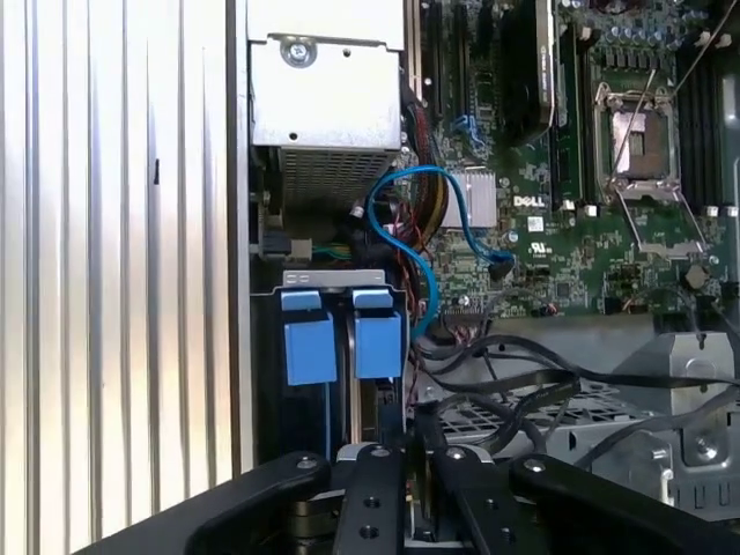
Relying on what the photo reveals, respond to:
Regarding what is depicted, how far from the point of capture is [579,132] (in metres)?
0.353

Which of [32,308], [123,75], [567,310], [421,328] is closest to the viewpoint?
[421,328]

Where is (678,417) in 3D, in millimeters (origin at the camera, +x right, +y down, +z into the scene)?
(170, 74, 249)

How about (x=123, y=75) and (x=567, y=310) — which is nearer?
(x=123, y=75)

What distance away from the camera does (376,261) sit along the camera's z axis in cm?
27.1

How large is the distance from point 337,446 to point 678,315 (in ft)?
1.074

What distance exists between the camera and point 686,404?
28.8 cm

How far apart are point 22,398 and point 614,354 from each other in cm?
44.6

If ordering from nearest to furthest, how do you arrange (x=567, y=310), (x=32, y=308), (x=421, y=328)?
(x=421, y=328)
(x=32, y=308)
(x=567, y=310)

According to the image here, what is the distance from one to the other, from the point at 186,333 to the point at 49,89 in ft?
0.634

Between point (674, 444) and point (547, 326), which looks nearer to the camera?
point (674, 444)

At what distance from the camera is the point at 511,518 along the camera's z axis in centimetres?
8.0

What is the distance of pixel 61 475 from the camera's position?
0.304 metres

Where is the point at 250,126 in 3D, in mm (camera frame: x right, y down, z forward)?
(-48, -63, 183)

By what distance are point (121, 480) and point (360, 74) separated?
303 millimetres

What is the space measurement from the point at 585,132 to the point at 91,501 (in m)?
0.455

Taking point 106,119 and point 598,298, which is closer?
point 106,119

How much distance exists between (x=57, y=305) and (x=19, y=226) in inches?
2.31

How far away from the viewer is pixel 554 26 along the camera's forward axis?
29.2 centimetres

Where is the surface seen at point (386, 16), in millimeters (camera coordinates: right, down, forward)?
(7, -113, 193)

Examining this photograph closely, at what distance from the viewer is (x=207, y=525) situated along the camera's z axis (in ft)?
0.263

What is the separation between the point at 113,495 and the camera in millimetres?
310

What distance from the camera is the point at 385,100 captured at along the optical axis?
0.631 ft
